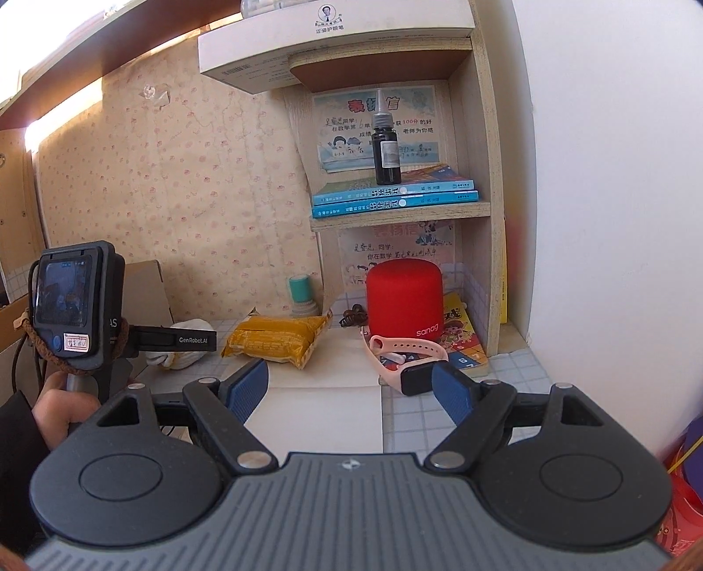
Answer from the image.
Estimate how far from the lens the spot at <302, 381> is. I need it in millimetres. 314 mm
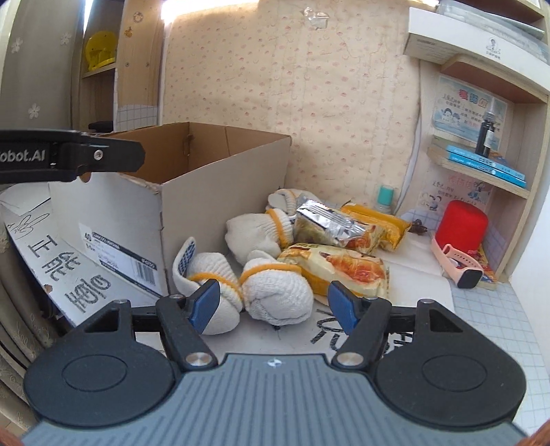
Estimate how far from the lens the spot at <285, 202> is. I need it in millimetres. 377 mm
